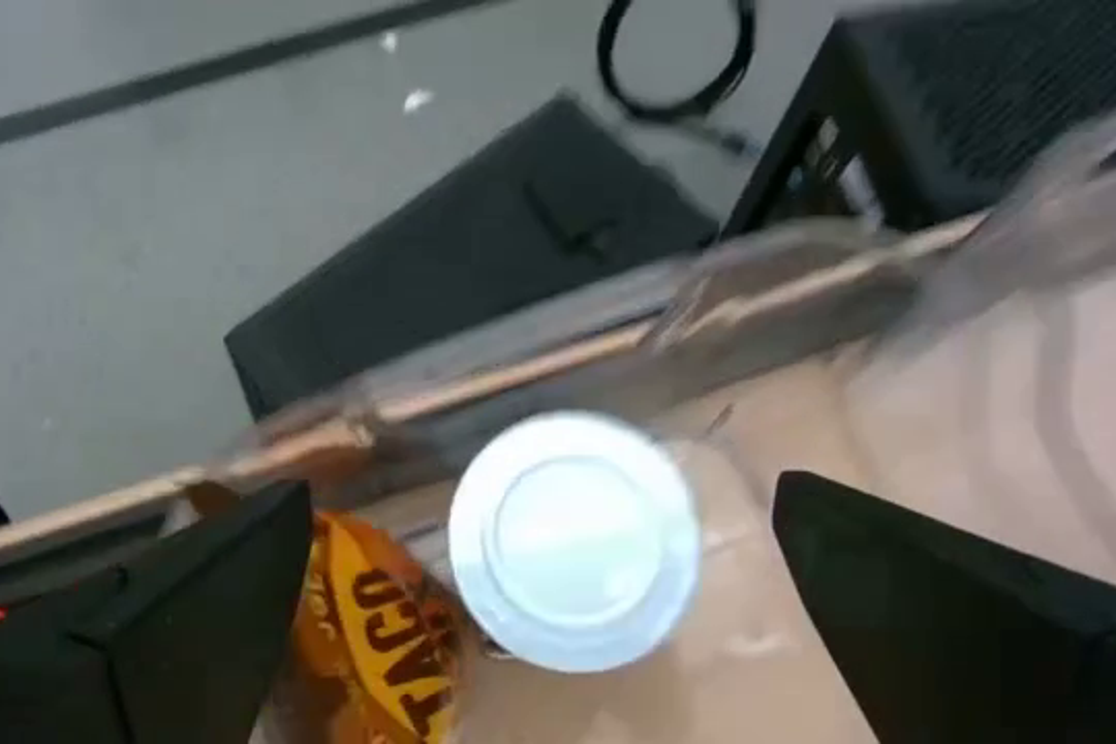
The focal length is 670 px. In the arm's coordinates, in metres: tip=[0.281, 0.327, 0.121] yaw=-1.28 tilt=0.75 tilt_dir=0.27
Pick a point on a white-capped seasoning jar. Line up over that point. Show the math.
White-capped seasoning jar: pixel (575, 542)
Going straight down, the gripper lands at: (532, 511)
Error right in the picture ≈ 0.008 m
Error up in the picture ≈ -0.005 m
Picture right, in the arm's axes = (cos(yaw), sin(yaw)) = (cos(-1.28), sin(-1.28)) = (0.287, -0.958)
Picture up, in the arm's axes = (-sin(yaw), cos(yaw)) = (0.958, 0.287)
Move = error right · picture right + error up · picture up = 0.008 · (0.287, -0.958) + (-0.005) · (0.958, 0.287) = (-0.002, -0.009) m
New position = tip + move = (0.281, 0.327) + (-0.002, -0.009) = (0.279, 0.318) m
Distance to move = √((-0.002)² + (-0.009)²) = 0.009 m
Lined up before the move (within 0.02 m)? 0.009 < 0.02, so yes
